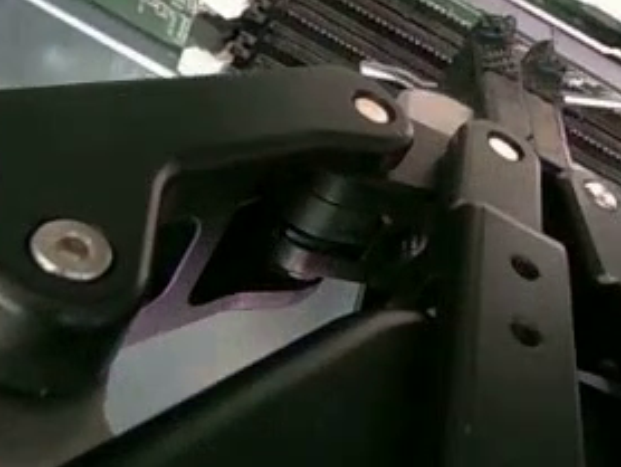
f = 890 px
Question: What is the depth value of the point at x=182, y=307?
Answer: 101 mm.

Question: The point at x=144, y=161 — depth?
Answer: 87 mm.

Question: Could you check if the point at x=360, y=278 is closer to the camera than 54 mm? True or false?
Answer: False.

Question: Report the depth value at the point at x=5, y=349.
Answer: 72 mm.

